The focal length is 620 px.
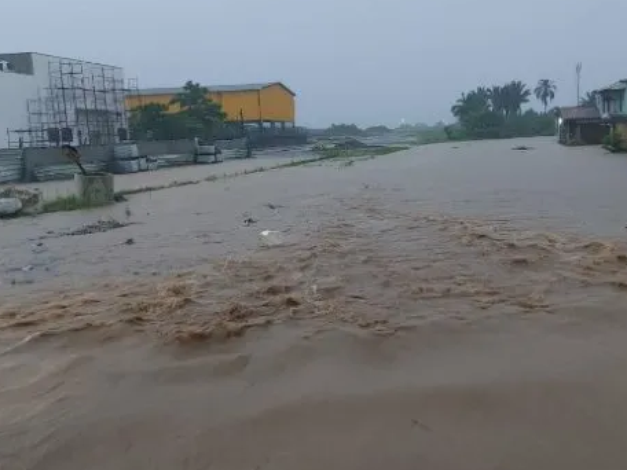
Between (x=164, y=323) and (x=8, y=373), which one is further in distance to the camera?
(x=164, y=323)

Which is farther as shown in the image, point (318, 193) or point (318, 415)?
point (318, 193)

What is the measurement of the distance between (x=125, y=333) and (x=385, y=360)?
2.43 m

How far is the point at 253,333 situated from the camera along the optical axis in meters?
5.32

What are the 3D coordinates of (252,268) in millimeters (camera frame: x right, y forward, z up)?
(-759, 7859, -422)

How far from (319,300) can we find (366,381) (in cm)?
204

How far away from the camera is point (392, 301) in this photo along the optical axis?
19.6 ft

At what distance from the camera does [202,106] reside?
47.3 m

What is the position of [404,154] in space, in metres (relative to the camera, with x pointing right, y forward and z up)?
(6.61, 44.25, 5.80)

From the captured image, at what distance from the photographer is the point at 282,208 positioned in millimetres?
15147

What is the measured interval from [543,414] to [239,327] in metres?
2.77

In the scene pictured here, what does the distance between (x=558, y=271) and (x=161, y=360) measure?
14.3 ft

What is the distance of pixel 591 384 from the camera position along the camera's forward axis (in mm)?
3865

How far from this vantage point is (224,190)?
21.1 m

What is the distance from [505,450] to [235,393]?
1821 millimetres

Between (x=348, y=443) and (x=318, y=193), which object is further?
(x=318, y=193)

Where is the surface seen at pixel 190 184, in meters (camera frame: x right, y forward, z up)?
(-4.65, 24.04, 1.91)

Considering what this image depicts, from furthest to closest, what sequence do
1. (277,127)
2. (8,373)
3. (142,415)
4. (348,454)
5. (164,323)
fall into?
(277,127) → (164,323) → (8,373) → (142,415) → (348,454)

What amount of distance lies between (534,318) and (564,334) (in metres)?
0.45

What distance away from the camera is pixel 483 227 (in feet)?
33.7

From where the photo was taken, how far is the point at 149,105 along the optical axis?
45776 millimetres

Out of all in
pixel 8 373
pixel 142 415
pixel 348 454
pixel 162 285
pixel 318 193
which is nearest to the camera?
pixel 348 454

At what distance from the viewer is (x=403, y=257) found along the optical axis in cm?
809
